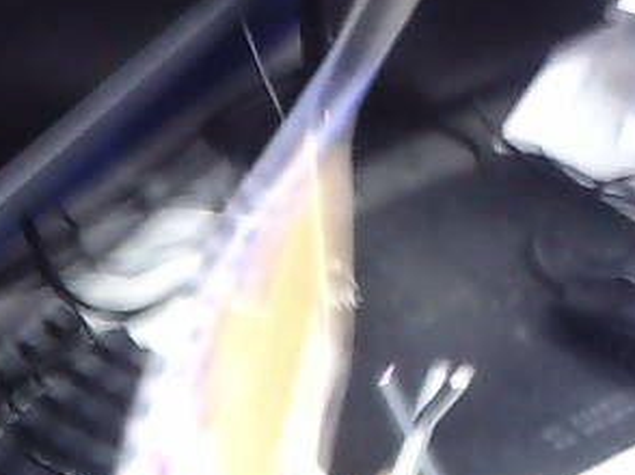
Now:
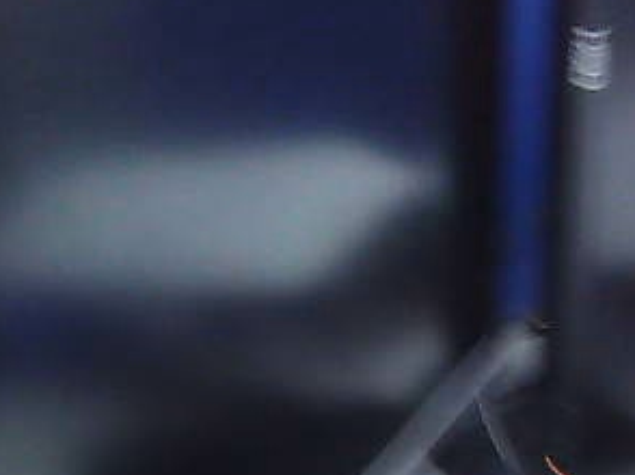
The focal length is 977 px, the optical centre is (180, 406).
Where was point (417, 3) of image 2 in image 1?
out of view
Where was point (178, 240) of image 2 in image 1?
out of view
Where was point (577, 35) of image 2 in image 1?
out of view
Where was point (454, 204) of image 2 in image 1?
out of view
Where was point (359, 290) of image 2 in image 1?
out of view
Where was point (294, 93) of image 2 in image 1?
out of view
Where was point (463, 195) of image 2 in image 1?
out of view
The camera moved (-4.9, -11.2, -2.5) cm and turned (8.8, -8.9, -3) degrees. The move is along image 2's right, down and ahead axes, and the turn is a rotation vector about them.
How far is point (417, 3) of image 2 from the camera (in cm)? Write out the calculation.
Same point in image 1: out of view, so can't triangulate
Estimated depth ≈ 39.0 cm
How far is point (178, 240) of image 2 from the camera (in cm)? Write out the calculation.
Same point in image 1: out of view, so can't triangulate
Estimated depth ≈ 31.4 cm
